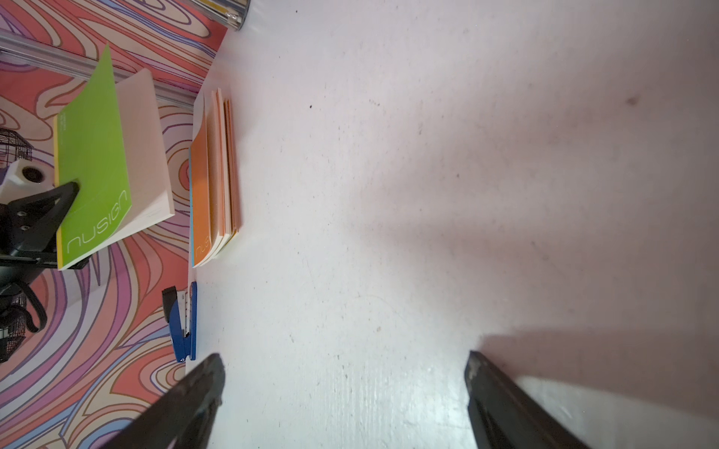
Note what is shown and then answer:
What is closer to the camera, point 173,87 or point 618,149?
point 618,149

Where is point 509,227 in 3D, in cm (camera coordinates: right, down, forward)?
(5.7, 0.1, 8.9)

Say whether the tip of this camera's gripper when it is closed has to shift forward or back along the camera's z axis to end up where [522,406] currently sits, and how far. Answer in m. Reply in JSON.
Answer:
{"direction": "back", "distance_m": 0.028}

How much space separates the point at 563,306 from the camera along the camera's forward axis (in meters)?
0.077

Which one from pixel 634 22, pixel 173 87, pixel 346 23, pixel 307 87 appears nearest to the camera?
pixel 634 22

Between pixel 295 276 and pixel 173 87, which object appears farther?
pixel 173 87

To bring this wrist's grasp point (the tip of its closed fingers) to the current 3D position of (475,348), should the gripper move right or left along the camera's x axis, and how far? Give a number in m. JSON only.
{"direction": "right", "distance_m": 0.048}

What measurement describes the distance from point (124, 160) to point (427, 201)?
0.306m

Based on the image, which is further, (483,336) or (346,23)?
(346,23)

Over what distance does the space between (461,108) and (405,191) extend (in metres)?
0.040

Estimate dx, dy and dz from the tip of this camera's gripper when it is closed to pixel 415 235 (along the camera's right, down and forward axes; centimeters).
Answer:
(3.0, -4.6, 2.4)

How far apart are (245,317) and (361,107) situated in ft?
0.859

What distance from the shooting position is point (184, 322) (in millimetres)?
531

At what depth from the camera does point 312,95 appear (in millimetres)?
198

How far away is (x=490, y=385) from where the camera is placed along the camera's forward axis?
0.259 ft

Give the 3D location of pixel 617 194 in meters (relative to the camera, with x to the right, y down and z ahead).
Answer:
(0.074, -0.008, 0.069)

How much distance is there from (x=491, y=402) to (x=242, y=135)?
36.1 centimetres

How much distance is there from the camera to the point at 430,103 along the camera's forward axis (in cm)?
11.5

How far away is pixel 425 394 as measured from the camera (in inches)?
4.43

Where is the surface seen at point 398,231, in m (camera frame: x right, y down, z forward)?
(0.025, 0.003, 0.127)

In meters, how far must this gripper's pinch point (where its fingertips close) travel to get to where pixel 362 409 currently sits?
0.068

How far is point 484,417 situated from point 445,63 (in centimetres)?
12.9

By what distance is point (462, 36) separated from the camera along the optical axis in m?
0.105

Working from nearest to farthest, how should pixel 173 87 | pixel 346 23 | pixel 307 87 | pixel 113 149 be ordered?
pixel 346 23 → pixel 307 87 → pixel 113 149 → pixel 173 87

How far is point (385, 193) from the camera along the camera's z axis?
0.134 meters

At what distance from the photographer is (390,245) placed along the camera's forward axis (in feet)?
0.428

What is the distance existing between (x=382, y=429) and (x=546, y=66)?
0.535 ft
